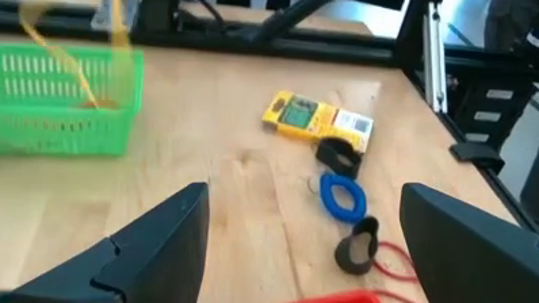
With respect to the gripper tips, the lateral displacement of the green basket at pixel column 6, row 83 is 27.1 centimetres to the left.
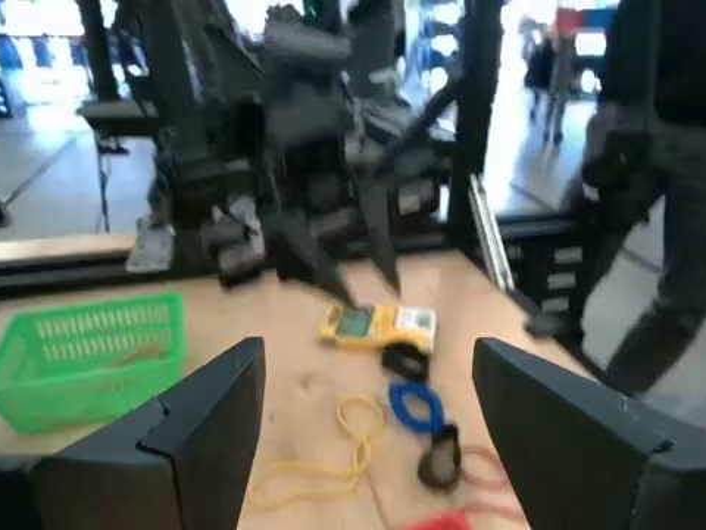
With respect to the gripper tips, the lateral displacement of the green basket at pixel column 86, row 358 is 24.5 centimetres to the left.
